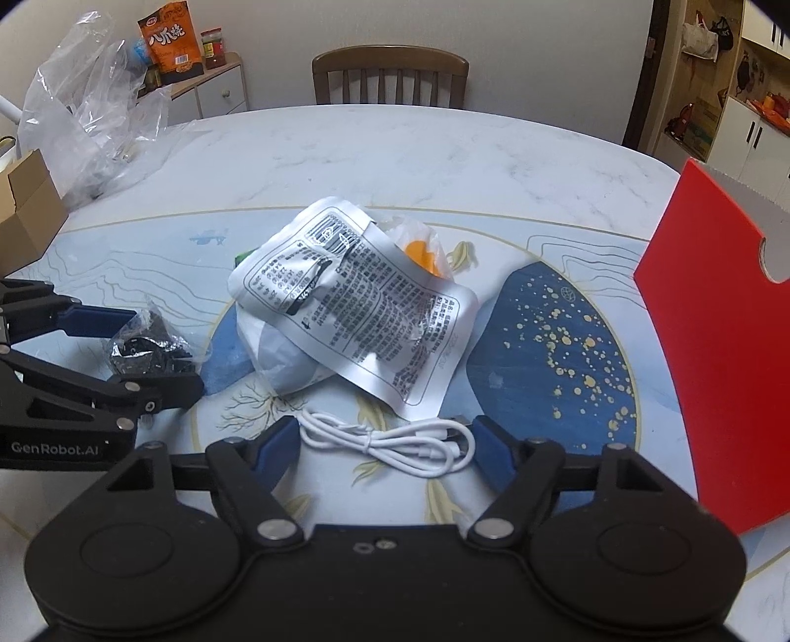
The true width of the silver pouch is 6.1 centimeters.
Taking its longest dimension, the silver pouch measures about 10.8 centimeters.
